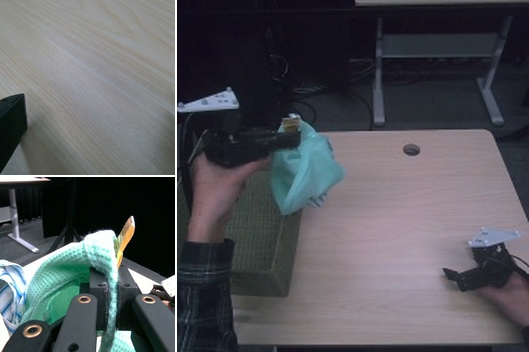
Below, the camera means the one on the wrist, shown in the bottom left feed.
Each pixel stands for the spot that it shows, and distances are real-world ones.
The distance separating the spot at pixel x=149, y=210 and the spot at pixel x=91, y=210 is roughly 1.8 ft.
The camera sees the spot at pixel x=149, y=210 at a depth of 3.9 ft.
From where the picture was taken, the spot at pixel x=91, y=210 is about 5.0 ft away.
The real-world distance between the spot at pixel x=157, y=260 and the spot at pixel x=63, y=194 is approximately 3.6 ft.
